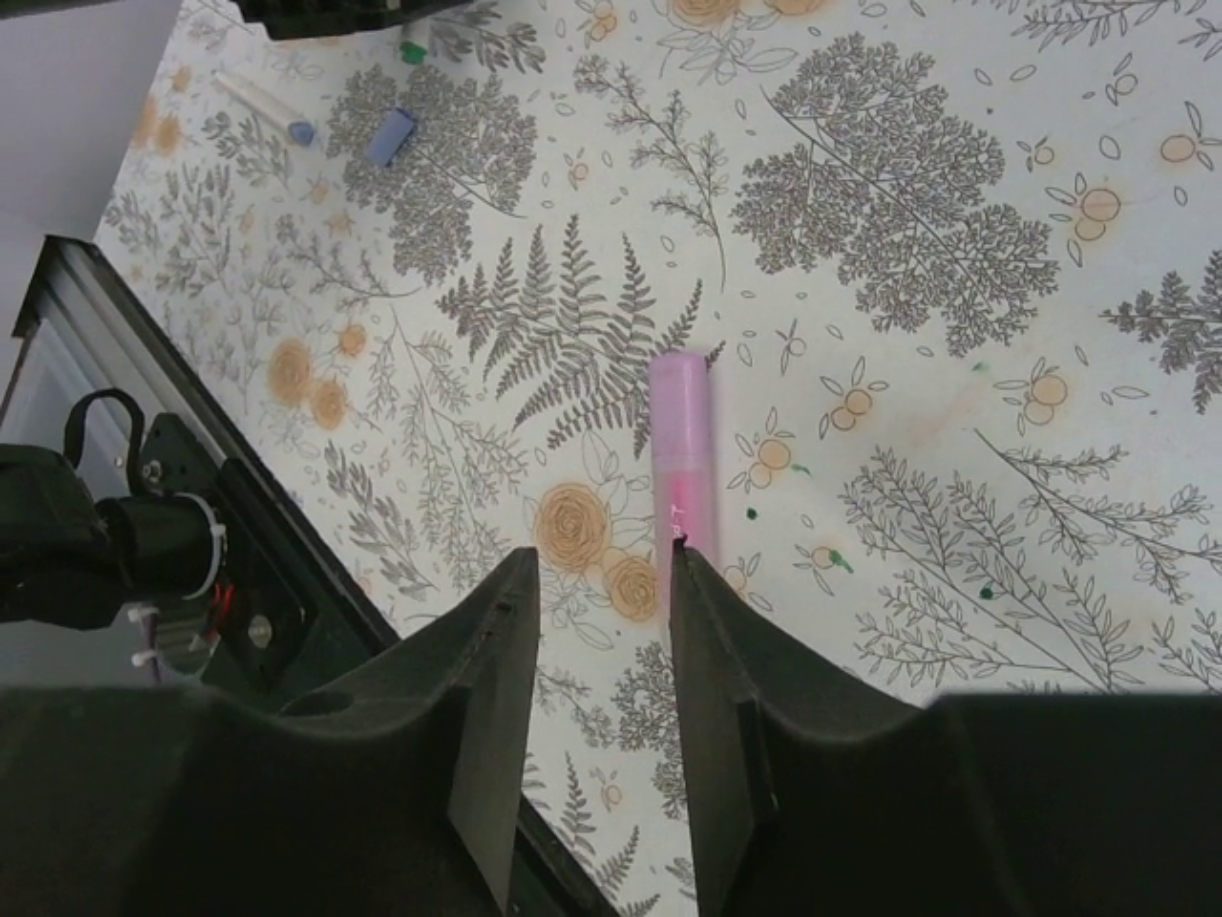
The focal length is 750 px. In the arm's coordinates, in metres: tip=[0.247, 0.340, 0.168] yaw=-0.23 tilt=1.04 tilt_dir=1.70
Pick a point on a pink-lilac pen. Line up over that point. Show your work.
Pink-lilac pen: pixel (680, 409)
Spot straight below the gripper: (821, 539)
Error right in the image ≈ -0.049 m
Error up in the image ≈ 0.049 m
Image right, in the arm's axes = (cos(yaw), sin(yaw)) = (cos(-0.23), sin(-0.23)) = (0.974, -0.228)
Image up, in the arm's axes = (-sin(yaw), cos(yaw)) = (0.228, 0.974)
Move = error right × image right + error up × image up = -0.049 × (0.974, -0.228) + 0.049 × (0.228, 0.974) = (-0.037, 0.059) m
Goal = tip + move = (0.247, 0.340) + (-0.037, 0.059) = (0.210, 0.399) m
Length of the move = √((-0.037)² + 0.059²) = 0.070 m
Lined up already (within 0.02 m)? 0.070 ≥ 0.02, so no
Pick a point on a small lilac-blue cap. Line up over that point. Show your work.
Small lilac-blue cap: pixel (396, 128)
Spot straight below the gripper: (821, 539)
Error right in the image ≈ -0.213 m
Error up in the image ≈ 0.209 m
Image right, in the arm's axes = (cos(yaw), sin(yaw)) = (cos(-0.23), sin(-0.23)) = (0.974, -0.228)
Image up, in the arm's axes = (-sin(yaw), cos(yaw)) = (0.228, 0.974)
Move = error right × image right + error up × image up = -0.213 × (0.974, -0.228) + 0.209 × (0.228, 0.974) = (-0.160, 0.252) m
Goal = tip + move = (0.247, 0.340) + (-0.160, 0.252) = (0.087, 0.592) m
Length of the move = √((-0.160)² + 0.252²) = 0.299 m
Lined up already (within 0.02 m)? 0.299 ≥ 0.02, so no
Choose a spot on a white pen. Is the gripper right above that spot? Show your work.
White pen: pixel (291, 123)
Spot straight below the gripper: (821, 539)
Error right in the image ≈ -0.302 m
Error up in the image ≈ 0.237 m
Image right, in the arm's axes = (cos(yaw), sin(yaw)) = (cos(-0.23), sin(-0.23)) = (0.974, -0.228)
Image up, in the arm's axes = (-sin(yaw), cos(yaw)) = (0.228, 0.974)
Move = error right × image right + error up × image up = -0.302 × (0.974, -0.228) + 0.237 × (0.228, 0.974) = (-0.240, 0.300) m
Goal = tip + move = (0.247, 0.340) + (-0.240, 0.300) = (0.007, 0.640) m
Length of the move = √((-0.240)² + 0.300²) = 0.384 m
Lined up (within 0.02 m)? 0.384 ≥ 0.02, so no
